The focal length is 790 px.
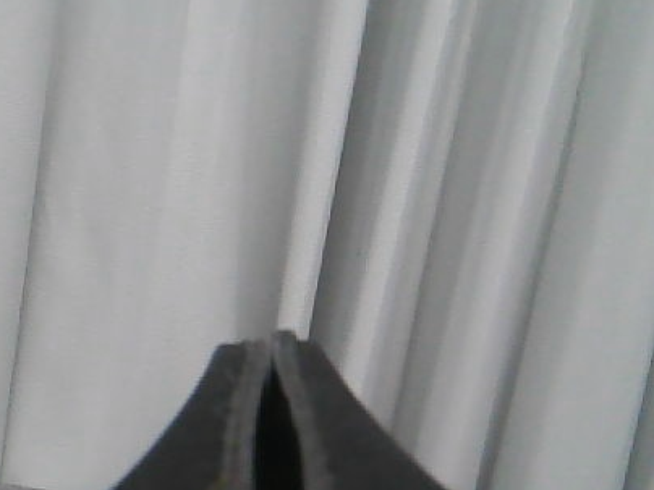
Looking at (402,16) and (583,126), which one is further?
(583,126)

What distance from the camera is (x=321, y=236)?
0.68 meters

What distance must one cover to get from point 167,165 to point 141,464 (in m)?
0.58

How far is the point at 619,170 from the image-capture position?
736mm

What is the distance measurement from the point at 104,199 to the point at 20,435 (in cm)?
20.9

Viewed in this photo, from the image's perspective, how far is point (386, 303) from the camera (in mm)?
698

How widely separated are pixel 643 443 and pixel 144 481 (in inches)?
30.73

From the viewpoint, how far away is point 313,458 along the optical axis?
0.280 ft

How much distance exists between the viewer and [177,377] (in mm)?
665

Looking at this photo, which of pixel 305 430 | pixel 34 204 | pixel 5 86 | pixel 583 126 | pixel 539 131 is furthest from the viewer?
pixel 583 126

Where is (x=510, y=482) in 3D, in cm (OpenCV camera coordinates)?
(17.0, 22.1, 77.2)

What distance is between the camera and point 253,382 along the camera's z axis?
10.6 cm

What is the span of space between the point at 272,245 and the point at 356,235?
0.252 ft

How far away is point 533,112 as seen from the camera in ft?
2.28

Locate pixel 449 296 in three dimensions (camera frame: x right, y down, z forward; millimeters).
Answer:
(109, 46, 729)

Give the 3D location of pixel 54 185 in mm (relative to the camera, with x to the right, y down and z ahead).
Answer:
(-227, -50, 646)

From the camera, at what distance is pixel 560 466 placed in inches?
29.67

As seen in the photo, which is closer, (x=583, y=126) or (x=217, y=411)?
(x=217, y=411)

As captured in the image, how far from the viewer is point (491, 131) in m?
0.72

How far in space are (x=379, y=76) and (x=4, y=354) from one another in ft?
1.29

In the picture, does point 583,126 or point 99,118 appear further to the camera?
point 583,126

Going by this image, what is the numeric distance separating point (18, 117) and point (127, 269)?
0.496 feet

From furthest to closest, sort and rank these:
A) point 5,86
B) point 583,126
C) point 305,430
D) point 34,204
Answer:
1. point 583,126
2. point 34,204
3. point 5,86
4. point 305,430
